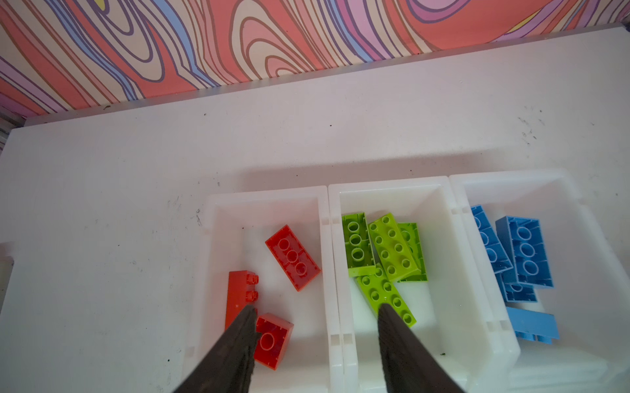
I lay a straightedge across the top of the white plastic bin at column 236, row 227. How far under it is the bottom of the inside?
7.6 cm

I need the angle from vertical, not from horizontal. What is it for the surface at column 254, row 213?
1°

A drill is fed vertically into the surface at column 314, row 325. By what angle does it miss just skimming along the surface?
90°

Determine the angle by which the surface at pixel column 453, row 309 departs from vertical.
1°

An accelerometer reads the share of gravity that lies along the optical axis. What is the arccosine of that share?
23°

